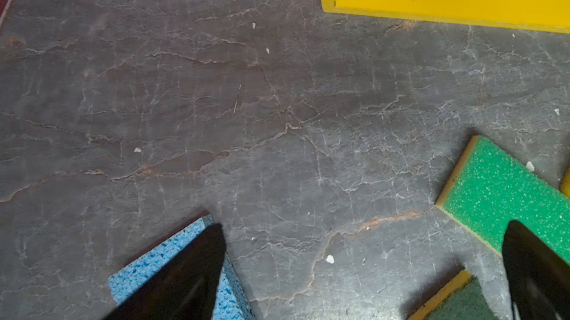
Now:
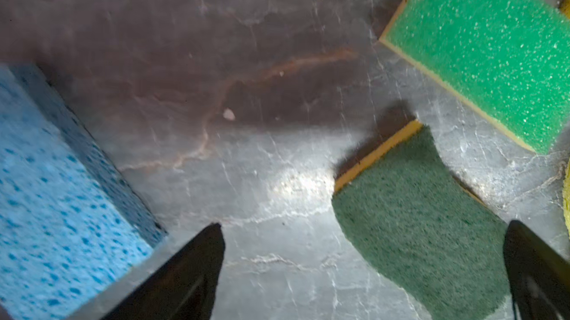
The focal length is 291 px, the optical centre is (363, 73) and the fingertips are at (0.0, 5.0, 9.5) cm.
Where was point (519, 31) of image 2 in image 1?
[533, 205]
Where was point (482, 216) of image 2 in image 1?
out of view
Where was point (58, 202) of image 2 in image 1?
out of view
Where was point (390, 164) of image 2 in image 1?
[451, 308]
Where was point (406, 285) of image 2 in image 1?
out of view
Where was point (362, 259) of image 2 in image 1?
out of view
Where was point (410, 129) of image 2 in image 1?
[462, 278]
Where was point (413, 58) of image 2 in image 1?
[461, 223]
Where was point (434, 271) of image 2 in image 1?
out of view
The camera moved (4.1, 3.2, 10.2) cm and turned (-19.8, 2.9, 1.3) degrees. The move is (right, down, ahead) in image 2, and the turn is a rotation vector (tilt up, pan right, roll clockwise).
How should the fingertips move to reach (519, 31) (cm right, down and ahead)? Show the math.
Same point in image 1: (533, 205)
Lens distortion: small, but non-square pixels can throw off triangulation
Estimated depth ≈ 16.1 cm
Right of the camera = (x - centre x) · depth / focal length = (519 - 363) · 16.1 / 291 = 8.6 cm
Down from the camera = (y - centre y) · depth / focal length = (31 - 73) · 16.1 / 291 = -2.3 cm
From the fingertips = (right, down, depth) - fingertips = (8.6, -2.3, 16.1) - (0.0, 5.0, 9.5) = (8.6, -7.3, 6.6) cm
Would closing now pinch that exact spot? no
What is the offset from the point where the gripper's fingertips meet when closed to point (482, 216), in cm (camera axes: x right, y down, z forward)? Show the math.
Same point in image 1: out of view, so can't triangulate
Estimated depth ≈ 16.3 cm
Right of the camera ≈ 6.7 cm
Down from the camera ≈ 7.5 cm
From the fingertips = (right, down, depth) - fingertips = (6.7, 7.5, 16.3) - (0.0, 5.0, 9.5) = (6.7, 2.5, 6.8) cm
Would closing now pinch that exact spot? no
